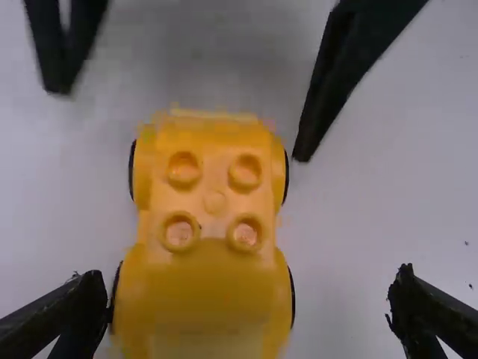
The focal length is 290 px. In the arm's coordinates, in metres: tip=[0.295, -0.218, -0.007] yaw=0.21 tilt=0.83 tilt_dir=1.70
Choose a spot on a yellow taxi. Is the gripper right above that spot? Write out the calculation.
Yellow taxi: pixel (212, 224)
Spot straight below the gripper: (246, 288)
Error right in the image: about -0.012 m
Error up in the image: about 0.017 m
Image right, in the arm's axes = (cos(yaw), sin(yaw)) = (cos(0.21), sin(0.21)) = (0.978, 0.208)
Image up, in the arm's axes = (-sin(yaw), cos(yaw)) = (-0.208, 0.978)
Move = error right * image right + error up * image up = -0.012 * (0.978, 0.208) + 0.017 * (-0.208, 0.978) = (-0.015, 0.014) m
Goal = tip + move = (0.295, -0.218) + (-0.015, 0.014) = (0.280, -0.204) m
Length of the move = sqrt((-0.015)^2 + 0.014^2) = 0.021 m
Lined up (within 0.02 m)? 0.021 >= 0.02, so no
